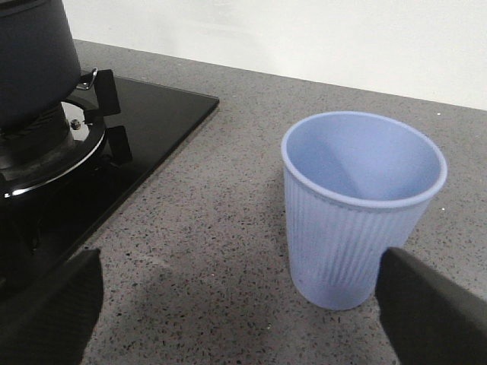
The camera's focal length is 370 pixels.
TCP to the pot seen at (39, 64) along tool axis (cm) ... 20.2
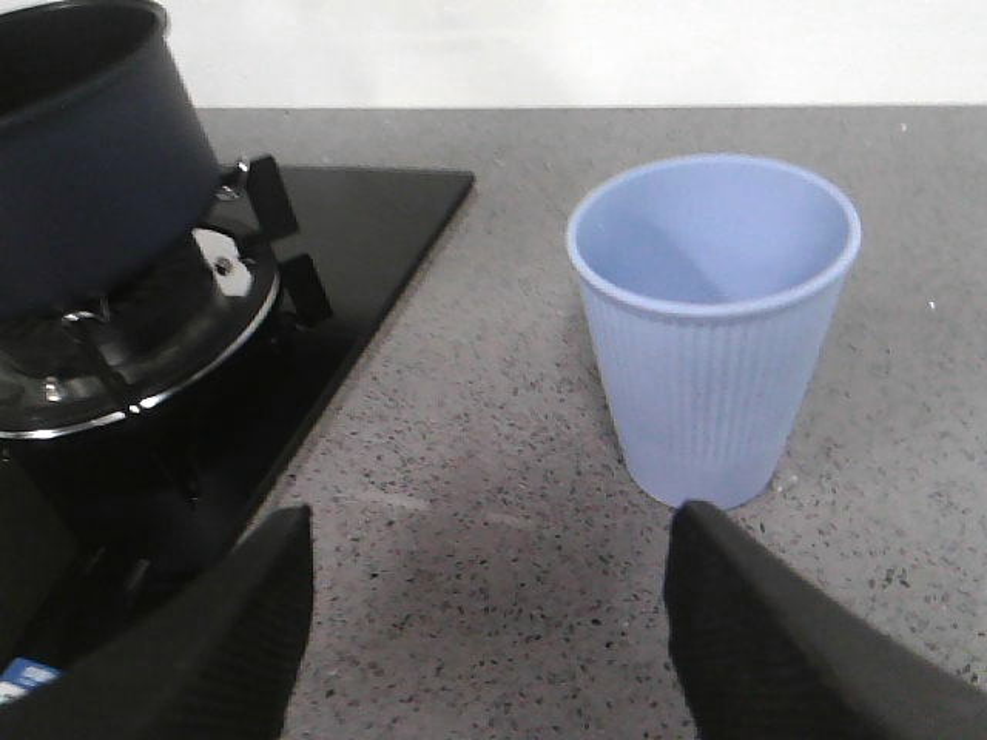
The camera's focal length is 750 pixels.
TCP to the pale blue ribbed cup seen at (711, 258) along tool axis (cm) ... 16.4
